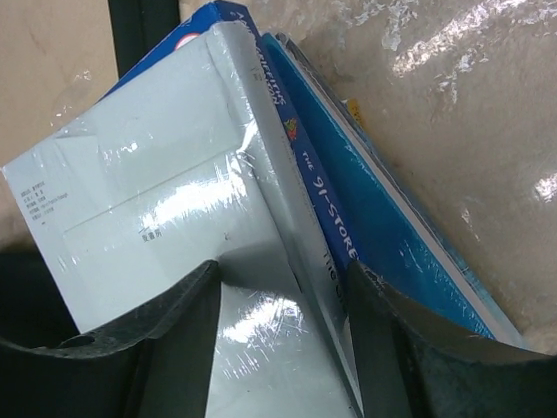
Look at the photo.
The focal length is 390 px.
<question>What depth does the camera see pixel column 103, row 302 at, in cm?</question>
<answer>18.7 cm</answer>
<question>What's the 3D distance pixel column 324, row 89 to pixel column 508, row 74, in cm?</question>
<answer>8.7 cm</answer>
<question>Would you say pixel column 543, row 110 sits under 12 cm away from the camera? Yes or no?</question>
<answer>no</answer>
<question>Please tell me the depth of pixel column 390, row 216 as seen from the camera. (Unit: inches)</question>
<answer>7.0 in</answer>
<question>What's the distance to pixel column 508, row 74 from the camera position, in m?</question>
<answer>0.184 m</answer>
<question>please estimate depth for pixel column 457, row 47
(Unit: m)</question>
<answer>0.191 m</answer>
